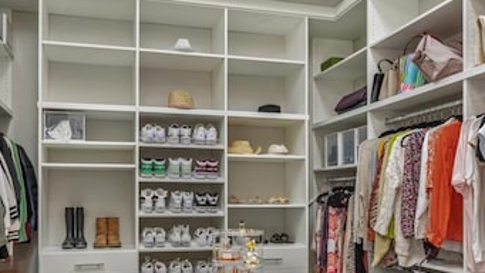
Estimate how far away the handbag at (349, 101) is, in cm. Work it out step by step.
Edges: (334, 110), (367, 93)
Real span ≈ 26.8 cm
Span in pixels = √((367 − 334)² + (110 − 93)²) = 37 px
Focal length ≈ 440 px
Distance = focal length × real span ÷ span in pixels = 440 × 26.8 ÷ 37 = 318.7 cm
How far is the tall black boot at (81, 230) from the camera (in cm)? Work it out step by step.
Edges: (79, 206), (81, 248)
Real span ≈ 30.4 cm
Span in pixels = √((81 − 79)² + (248 − 206)²) = 42 px
Distance = focal length × real span ÷ span in pixels = 440 × 30.4 ÷ 42 = 318.5 cm
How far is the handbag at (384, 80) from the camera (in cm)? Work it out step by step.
Edges: (384, 59), (378, 101)
Real span ≈ 28.0 cm
Span in pixels = √((384 − 378)² + (101 − 59)²) = 42 px
Distance = focal length × real span ÷ span in pixels = 440 × 28.0 ÷ 42 = 293.3 cm
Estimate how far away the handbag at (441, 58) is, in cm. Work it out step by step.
Edges: (413, 58), (462, 58)
Real span ≈ 26.2 cm
Span in pixels = 462 − 413 = 49 px
Distance = focal length × real span ÷ span in pixels = 440 × 26.2 ÷ 49 = 235.3 cm
